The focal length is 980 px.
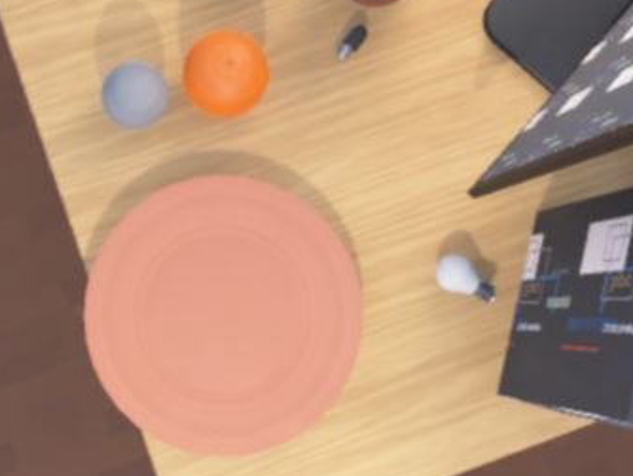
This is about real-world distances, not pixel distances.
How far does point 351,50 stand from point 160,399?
1.109ft

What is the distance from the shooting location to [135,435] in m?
1.49

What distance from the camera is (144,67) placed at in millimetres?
778

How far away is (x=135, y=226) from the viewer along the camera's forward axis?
0.80 meters

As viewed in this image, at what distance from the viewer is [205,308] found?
816mm

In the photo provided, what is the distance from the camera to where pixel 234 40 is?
0.78m

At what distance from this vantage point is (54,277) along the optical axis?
1.48 metres

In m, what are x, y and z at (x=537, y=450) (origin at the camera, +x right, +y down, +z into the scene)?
(0.335, 0.328, 1.608)

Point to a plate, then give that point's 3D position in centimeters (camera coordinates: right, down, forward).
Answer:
(224,315), at (-7.7, 6.5, 81.9)

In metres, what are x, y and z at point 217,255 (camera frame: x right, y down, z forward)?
(-0.084, 0.015, 0.822)

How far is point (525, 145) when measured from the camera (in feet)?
2.43

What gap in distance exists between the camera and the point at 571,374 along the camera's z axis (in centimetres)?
74.0
